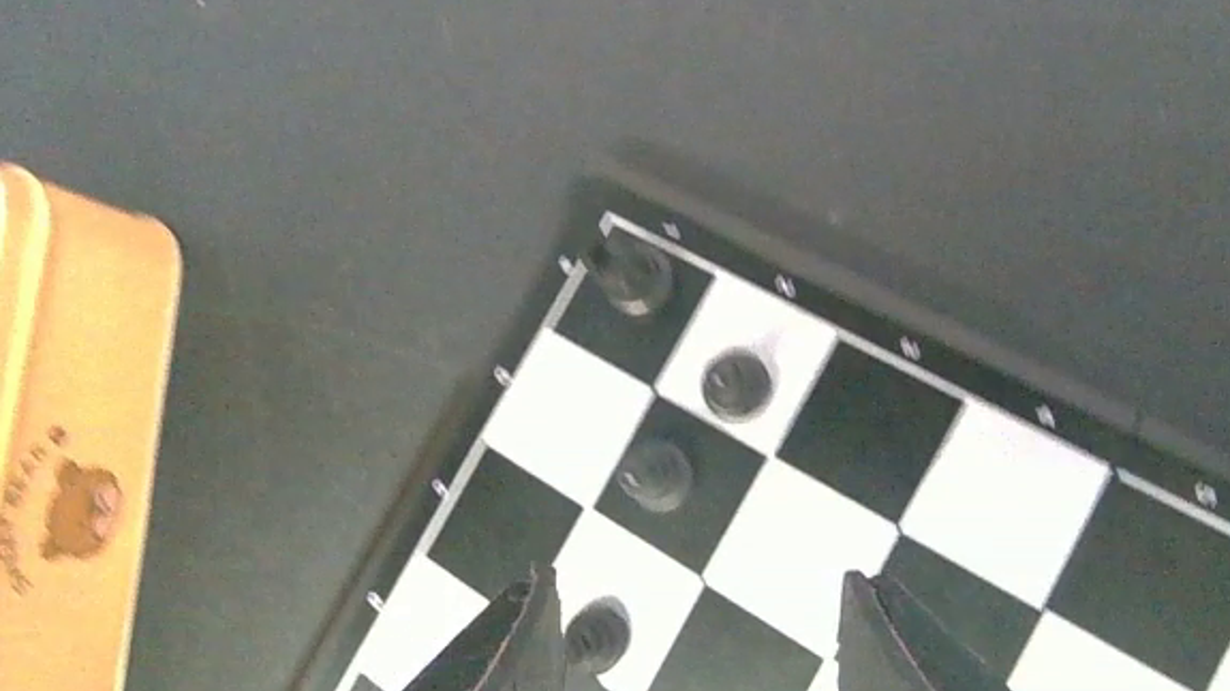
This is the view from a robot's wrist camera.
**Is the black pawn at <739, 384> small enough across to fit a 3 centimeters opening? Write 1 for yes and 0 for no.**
1

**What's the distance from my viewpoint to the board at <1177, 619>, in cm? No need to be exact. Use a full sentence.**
The board at <1177, 619> appears at a camera distance of 16 centimeters.

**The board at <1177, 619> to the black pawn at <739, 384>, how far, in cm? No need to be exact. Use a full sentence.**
The actual distance between the board at <1177, 619> and the black pawn at <739, 384> is close to 10 centimeters.

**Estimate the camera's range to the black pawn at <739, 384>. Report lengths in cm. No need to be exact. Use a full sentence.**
From the viewpoint of this photo, the black pawn at <739, 384> is 19 centimeters away.

